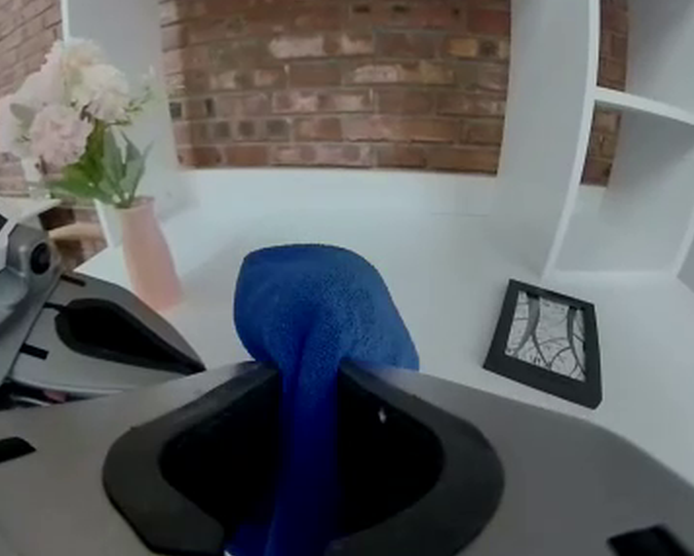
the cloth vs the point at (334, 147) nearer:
The cloth.
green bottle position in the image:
Can't see any green bottle.
